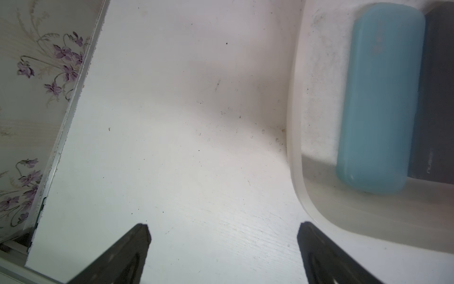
Q: The light blue case at (388, 30), relative to the gripper: left side or right side?
A: right
Q: My hand camera: how far up or down to the light blue case at (388, 30) from my aim? In centimetres, please. A rough figure will do.
A: up: 11
Q: What's the forward offset of the light blue case at (388, 30) from the fingertips along the tool axis? In centimetres, please. A rough figure will do.
A: 17
